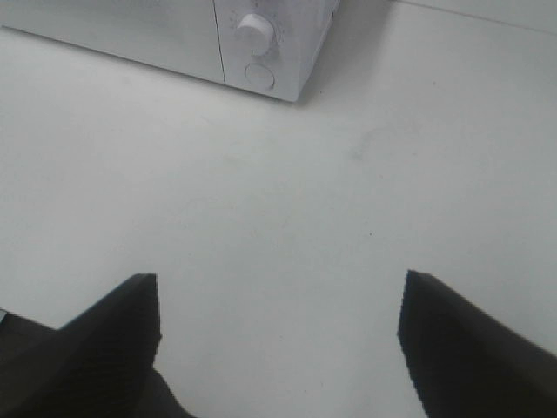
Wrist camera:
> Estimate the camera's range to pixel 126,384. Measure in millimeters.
98 millimeters.
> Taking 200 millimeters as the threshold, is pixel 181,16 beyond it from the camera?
Yes.
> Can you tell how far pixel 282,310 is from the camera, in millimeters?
412 millimeters.
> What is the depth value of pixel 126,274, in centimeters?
43.0 centimeters.
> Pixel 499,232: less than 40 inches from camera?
Yes.
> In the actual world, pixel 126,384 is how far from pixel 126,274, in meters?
0.354 meters.
